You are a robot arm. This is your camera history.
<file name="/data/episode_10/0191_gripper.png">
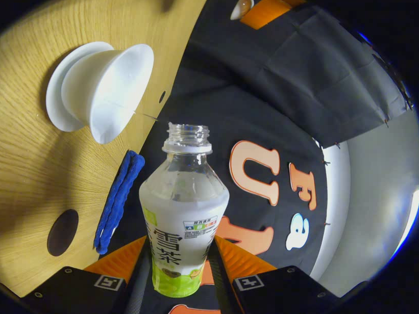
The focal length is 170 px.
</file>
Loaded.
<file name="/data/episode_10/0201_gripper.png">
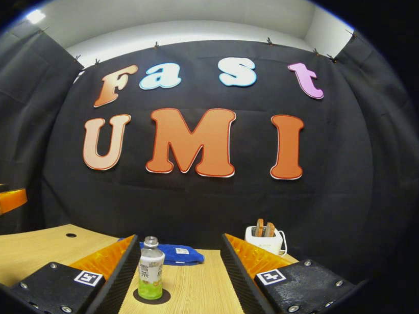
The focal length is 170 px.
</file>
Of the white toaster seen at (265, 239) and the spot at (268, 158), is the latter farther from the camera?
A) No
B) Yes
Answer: B
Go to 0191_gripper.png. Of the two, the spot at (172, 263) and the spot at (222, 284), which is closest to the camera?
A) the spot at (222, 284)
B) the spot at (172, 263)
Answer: A
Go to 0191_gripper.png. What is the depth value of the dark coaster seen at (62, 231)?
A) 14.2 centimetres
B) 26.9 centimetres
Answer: A
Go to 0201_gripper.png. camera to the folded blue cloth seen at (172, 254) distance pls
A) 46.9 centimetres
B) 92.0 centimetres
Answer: A
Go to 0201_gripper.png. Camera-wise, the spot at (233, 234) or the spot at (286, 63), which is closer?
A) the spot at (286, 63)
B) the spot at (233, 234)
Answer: B
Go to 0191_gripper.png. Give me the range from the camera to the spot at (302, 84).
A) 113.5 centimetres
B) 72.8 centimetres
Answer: B
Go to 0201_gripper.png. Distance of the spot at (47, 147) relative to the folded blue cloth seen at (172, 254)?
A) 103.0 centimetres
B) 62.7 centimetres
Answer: A
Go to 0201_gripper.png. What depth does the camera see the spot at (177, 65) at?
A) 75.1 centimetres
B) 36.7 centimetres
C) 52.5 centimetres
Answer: A
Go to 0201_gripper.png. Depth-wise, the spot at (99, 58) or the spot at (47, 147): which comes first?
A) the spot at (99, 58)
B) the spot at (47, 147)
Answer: B
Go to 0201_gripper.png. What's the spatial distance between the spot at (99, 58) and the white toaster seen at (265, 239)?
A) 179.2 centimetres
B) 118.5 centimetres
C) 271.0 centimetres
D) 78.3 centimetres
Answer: A
